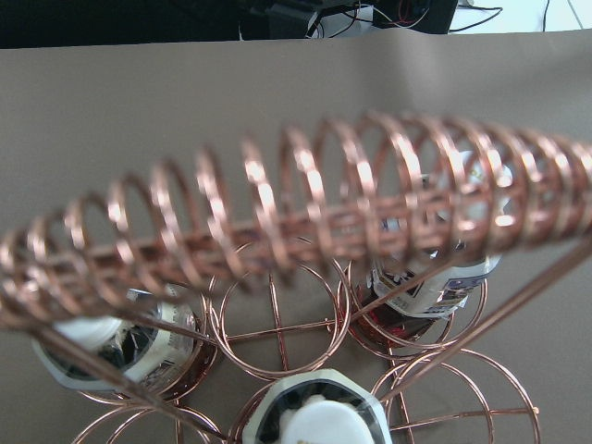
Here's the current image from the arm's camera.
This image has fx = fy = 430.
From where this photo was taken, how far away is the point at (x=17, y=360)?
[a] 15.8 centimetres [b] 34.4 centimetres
b
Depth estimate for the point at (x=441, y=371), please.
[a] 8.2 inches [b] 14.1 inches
b
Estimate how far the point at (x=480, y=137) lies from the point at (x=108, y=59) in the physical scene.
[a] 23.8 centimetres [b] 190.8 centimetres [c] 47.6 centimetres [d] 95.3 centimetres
c
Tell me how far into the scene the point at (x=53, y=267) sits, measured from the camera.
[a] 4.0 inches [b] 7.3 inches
a
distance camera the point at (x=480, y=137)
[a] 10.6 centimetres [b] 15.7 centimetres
a
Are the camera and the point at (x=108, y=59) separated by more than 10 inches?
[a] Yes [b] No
a
